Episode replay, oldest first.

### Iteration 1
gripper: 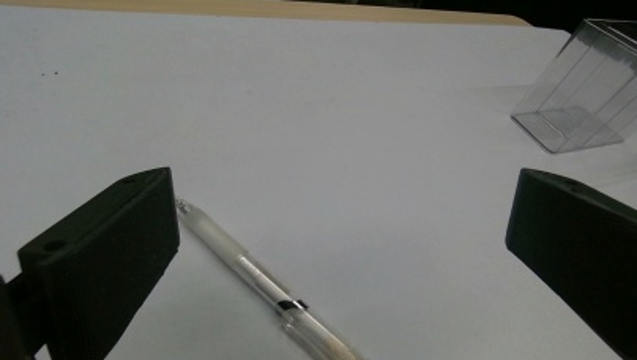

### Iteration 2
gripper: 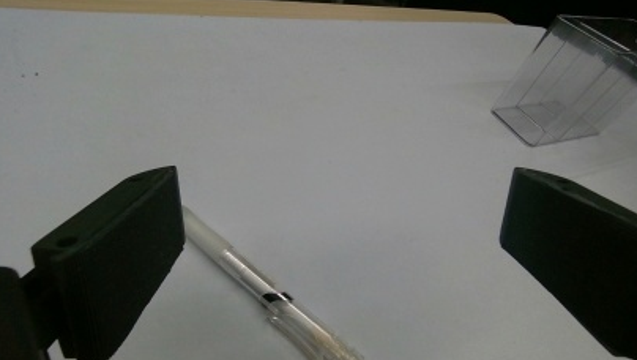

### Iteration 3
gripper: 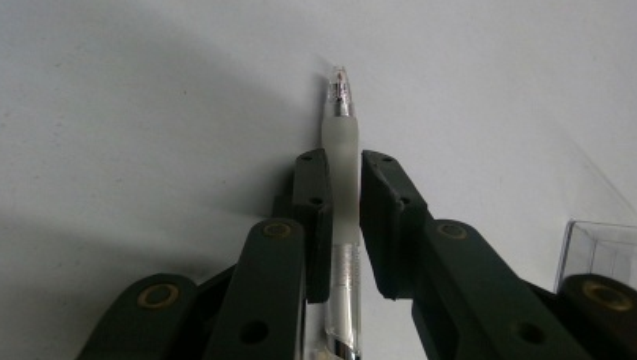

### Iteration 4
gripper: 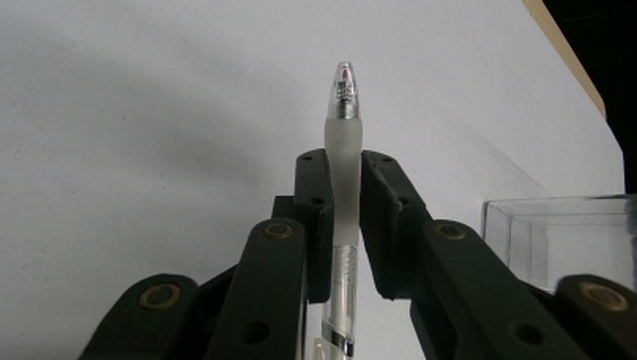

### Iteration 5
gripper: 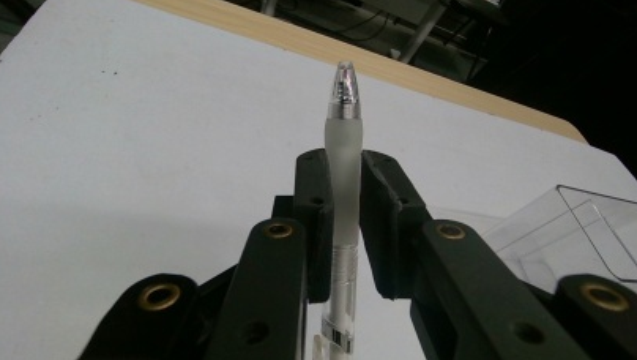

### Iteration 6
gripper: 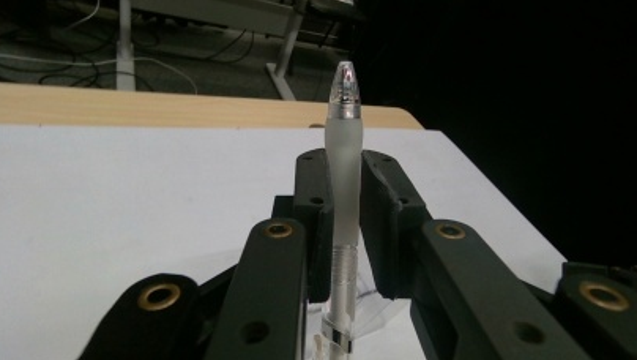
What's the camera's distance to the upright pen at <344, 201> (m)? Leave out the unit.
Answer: 0.103
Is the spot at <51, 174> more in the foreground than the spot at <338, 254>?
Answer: Nope.
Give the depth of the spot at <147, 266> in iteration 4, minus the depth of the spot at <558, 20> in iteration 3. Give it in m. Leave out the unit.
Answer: -0.090
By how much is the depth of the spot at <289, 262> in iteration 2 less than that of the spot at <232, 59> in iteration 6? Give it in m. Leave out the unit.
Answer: 1.615
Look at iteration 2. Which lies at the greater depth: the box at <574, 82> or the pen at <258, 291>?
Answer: box
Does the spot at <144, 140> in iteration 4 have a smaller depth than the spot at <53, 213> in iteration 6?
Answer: Yep.
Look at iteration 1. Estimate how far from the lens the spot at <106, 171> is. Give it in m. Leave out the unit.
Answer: 0.205
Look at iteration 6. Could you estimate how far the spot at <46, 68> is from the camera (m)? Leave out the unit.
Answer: 1.280
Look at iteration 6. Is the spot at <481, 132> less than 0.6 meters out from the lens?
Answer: Nope.
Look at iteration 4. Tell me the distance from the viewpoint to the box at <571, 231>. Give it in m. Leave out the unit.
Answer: 0.219
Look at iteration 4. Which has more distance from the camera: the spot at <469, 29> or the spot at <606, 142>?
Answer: spot at <606, 142>
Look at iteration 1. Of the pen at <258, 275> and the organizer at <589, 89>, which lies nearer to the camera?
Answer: pen
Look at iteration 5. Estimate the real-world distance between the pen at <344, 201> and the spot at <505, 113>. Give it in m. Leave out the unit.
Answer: 0.534
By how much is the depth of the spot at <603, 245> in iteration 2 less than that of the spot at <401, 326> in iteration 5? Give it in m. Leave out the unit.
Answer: 0.156
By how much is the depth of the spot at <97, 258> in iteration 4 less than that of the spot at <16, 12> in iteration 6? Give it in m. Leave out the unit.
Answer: 1.208
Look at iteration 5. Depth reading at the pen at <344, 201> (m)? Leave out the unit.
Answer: 0.103
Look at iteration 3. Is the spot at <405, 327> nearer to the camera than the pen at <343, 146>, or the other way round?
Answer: pen at <343, 146>
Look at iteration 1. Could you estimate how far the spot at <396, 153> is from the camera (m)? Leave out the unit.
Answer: 0.271
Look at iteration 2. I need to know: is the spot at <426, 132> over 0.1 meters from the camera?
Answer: Yep.
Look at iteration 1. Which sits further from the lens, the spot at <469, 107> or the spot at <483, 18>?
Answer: spot at <483, 18>
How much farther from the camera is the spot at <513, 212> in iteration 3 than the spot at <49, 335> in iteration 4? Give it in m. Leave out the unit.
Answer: 0.085
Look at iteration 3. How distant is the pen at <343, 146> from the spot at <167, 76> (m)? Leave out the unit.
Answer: 0.050
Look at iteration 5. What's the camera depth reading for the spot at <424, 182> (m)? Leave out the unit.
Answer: 0.323
